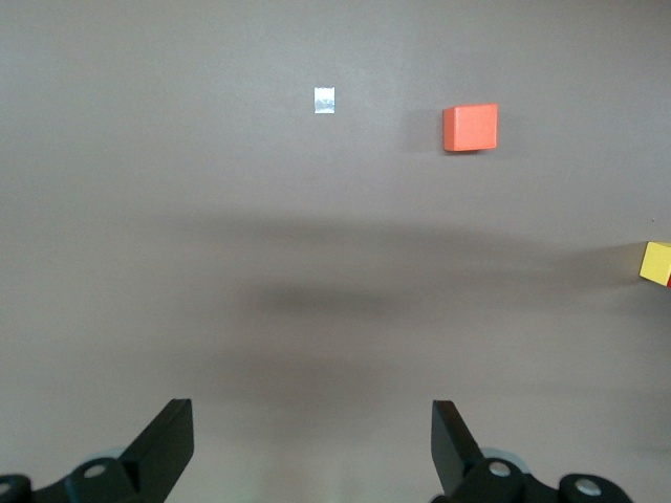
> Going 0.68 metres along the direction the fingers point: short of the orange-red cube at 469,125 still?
no
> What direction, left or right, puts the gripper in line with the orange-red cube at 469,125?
right
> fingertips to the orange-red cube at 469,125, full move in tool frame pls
right: 0.159 metres, up: 0.185 metres, forward: 0.317 metres
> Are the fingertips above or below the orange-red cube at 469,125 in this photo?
below
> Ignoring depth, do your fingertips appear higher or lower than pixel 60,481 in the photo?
higher
